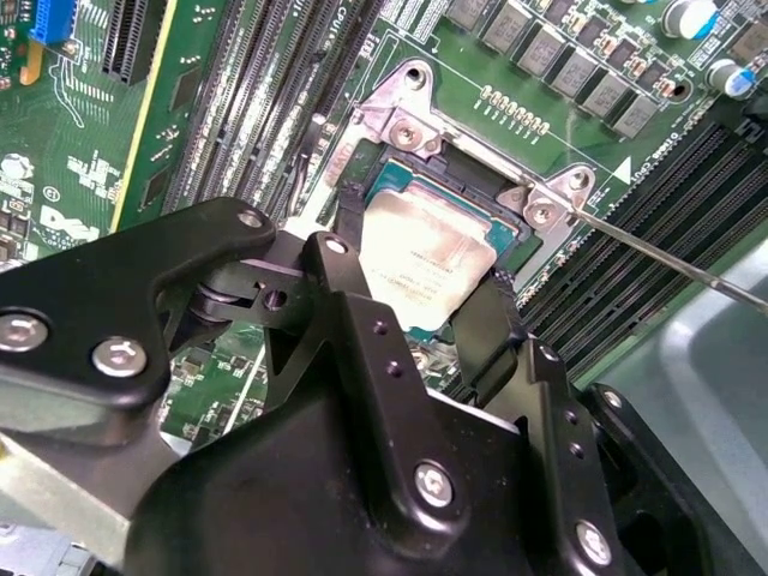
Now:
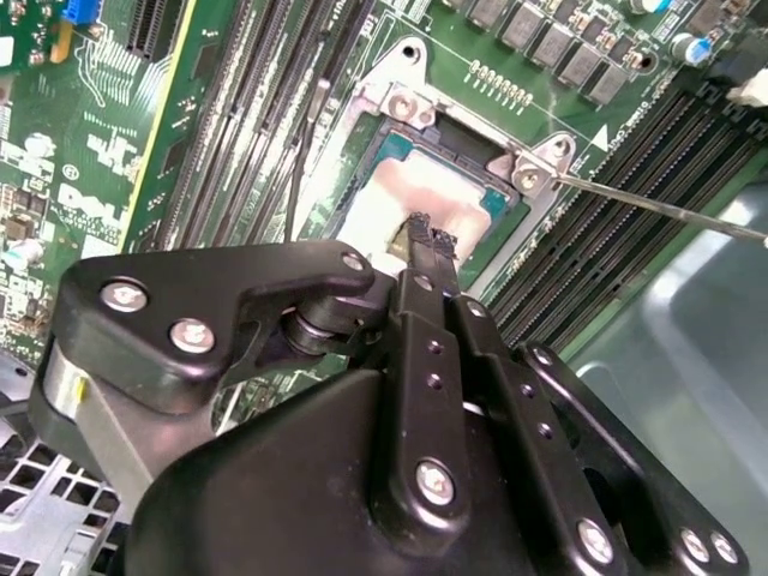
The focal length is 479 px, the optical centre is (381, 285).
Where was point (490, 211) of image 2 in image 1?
[495, 246]
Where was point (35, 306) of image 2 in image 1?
hidden
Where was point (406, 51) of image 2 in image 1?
[410, 73]
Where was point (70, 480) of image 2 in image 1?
hidden
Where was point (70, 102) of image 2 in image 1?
[47, 122]
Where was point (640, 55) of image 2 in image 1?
[672, 83]
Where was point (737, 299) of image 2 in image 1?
[765, 350]
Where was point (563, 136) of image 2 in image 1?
[581, 168]
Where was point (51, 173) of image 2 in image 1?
[31, 194]
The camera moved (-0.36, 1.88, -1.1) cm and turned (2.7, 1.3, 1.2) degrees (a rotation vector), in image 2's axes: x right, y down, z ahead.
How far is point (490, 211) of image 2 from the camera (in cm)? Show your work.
Same point in image 1: (495, 246)
Lens distortion: small
Without the rotation = (495, 246) rotated by (-2.7, -1.3, -1.2) degrees = (483, 267)
Shift in y = 267 - 211 = 56 px
Pixels from centre = 267 - 285 = -18 px
Depth = (focal length × move down - pixels from centre × move ahead) / shift = (479 × 1.88 - (-18) × (-1.1)) / 56 = (900.52 - 19.8) / 56 = 880.72 / 56 = 15.7 cm
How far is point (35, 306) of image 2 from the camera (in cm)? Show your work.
Same point in image 1: hidden, so can't triangulate
Depth ≈ 19.1 cm
